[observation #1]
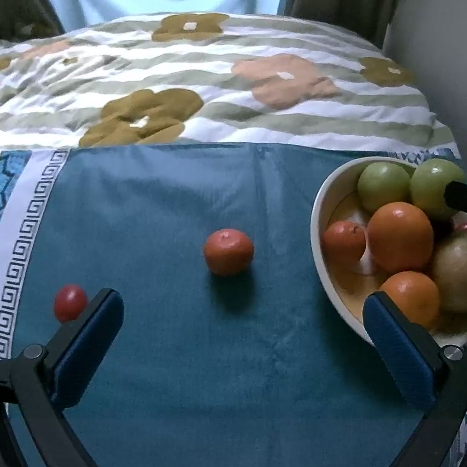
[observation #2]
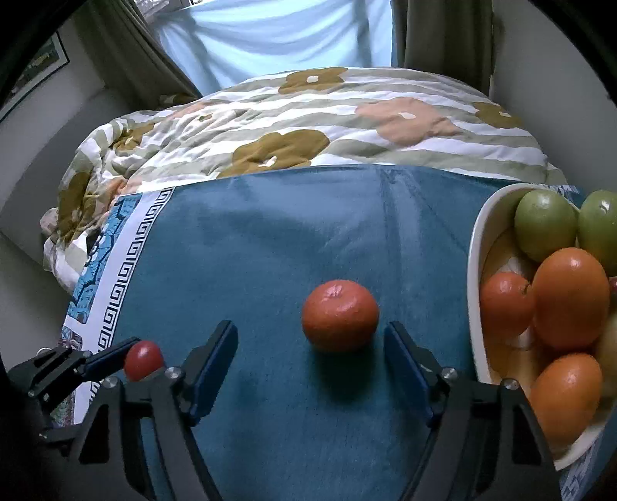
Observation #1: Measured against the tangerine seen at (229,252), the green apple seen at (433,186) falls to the right in the image.
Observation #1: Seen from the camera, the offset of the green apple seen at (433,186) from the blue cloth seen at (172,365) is 0.205 meters to the right, 0.134 meters up and 0.010 meters forward.
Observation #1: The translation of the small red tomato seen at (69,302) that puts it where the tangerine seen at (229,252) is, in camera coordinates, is 0.121 meters to the right, 0.039 meters up and 0.028 meters forward.
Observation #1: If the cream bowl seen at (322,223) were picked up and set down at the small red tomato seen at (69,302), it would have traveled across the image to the left.
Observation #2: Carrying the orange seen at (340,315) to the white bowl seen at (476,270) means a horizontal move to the right in the frame.
